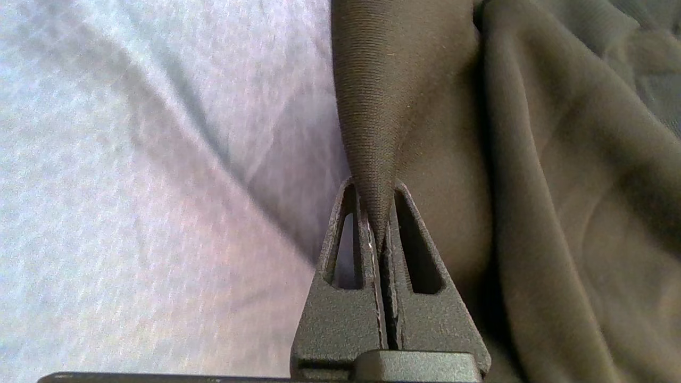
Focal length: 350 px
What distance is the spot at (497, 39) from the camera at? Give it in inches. Estimated at 8.0 in.
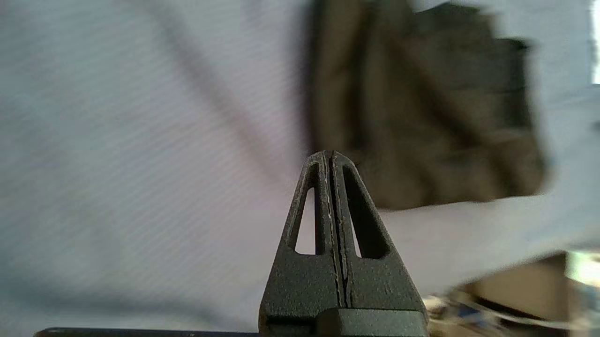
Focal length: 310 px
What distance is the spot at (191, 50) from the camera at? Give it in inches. Estimated at 11.9 in.
